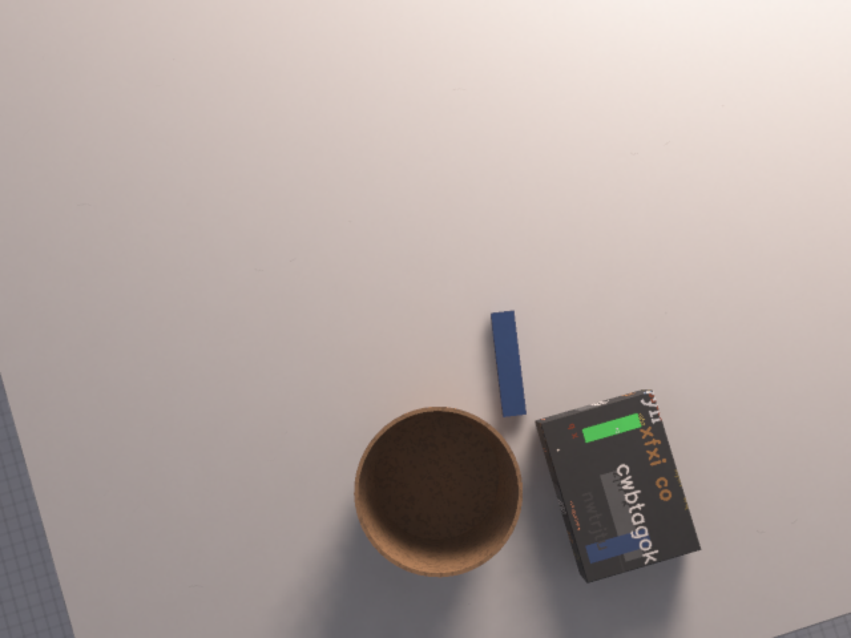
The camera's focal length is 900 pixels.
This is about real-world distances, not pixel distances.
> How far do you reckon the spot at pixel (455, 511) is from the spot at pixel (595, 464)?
9.7 centimetres
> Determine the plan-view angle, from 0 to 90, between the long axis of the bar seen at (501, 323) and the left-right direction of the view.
84 degrees
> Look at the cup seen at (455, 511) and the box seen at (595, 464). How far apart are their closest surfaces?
2.8 centimetres
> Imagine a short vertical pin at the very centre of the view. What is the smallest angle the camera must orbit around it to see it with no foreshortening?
86 degrees
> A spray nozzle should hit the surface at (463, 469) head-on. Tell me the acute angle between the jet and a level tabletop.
90 degrees
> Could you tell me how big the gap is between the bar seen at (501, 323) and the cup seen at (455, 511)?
1.5 centimetres
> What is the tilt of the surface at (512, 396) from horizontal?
0 degrees
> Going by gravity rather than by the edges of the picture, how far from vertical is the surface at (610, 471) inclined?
90 degrees
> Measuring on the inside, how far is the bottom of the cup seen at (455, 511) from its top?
8.1 centimetres
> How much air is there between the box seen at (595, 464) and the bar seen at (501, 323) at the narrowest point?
0.7 centimetres
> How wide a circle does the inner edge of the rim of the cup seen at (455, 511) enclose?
9.2 centimetres
